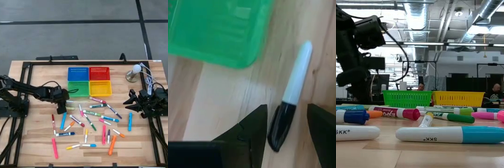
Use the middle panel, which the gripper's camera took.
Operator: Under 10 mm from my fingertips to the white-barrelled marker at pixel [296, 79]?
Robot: No
